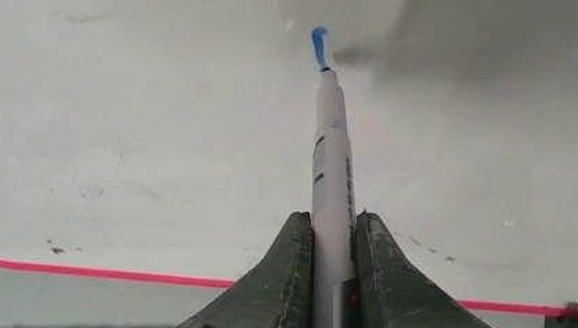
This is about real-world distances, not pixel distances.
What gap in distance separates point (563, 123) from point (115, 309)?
0.775ft

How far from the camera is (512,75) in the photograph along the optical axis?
18.1cm

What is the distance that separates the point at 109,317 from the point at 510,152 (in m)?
0.222

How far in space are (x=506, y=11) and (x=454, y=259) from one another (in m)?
0.125

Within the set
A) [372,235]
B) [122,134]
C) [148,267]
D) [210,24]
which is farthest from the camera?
[148,267]

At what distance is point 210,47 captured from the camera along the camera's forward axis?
0.191 meters

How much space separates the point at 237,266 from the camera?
28.2 cm

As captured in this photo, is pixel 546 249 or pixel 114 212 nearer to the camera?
pixel 546 249

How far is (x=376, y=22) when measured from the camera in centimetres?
17.4

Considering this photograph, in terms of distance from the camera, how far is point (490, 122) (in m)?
0.196

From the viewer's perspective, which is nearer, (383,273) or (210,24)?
(383,273)

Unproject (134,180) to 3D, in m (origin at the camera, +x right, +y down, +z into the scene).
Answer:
(-0.061, 0.007, 0.245)

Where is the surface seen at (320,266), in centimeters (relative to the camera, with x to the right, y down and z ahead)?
(0.6, 2.0, 11.8)

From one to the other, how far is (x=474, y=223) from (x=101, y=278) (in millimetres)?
188

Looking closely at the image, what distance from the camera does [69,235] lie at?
282mm

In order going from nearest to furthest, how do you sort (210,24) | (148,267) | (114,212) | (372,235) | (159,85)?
(372,235)
(210,24)
(159,85)
(114,212)
(148,267)

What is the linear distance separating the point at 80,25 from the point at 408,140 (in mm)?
114

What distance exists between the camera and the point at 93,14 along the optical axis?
0.188 metres

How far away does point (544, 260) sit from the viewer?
24.8 cm

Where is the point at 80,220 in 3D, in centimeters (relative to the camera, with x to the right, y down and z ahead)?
(-9.1, 2.5, 27.2)

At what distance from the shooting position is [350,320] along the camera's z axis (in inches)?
4.12

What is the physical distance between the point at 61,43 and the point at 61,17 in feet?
0.036

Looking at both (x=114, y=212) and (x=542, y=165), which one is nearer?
(x=542, y=165)
